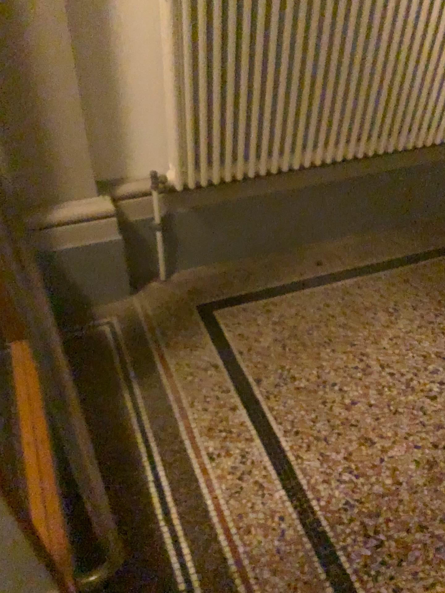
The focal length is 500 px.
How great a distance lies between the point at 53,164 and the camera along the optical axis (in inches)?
61.9

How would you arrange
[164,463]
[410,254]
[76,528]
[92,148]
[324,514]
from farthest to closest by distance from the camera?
1. [410,254]
2. [92,148]
3. [164,463]
4. [324,514]
5. [76,528]

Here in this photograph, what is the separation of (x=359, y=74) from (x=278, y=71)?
315 millimetres

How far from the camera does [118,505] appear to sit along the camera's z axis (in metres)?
1.33

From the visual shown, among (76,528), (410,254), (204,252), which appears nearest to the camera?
(76,528)

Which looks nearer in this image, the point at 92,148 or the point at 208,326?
the point at 92,148

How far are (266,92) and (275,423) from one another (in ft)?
3.52

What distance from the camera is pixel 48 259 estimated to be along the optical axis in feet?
5.64

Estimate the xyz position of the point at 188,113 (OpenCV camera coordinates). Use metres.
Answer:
(-0.11, -0.57, 1.61)

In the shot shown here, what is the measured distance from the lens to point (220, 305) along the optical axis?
193 cm

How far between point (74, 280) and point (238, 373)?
683mm

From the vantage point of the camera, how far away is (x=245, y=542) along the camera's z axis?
127 cm

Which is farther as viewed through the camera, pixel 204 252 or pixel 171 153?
pixel 204 252

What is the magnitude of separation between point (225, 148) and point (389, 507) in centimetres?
123

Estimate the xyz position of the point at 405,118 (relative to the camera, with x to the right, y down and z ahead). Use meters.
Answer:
(0.71, -0.67, 1.93)

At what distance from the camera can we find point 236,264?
2.12 meters

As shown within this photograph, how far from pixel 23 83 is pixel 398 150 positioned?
1432 millimetres

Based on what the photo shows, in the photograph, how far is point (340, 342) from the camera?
180 centimetres

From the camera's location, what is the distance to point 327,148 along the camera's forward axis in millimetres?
1883

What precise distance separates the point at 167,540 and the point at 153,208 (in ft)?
3.64

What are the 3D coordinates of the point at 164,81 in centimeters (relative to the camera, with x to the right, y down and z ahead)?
(-19, -68, 163)

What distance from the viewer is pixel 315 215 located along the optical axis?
217 cm
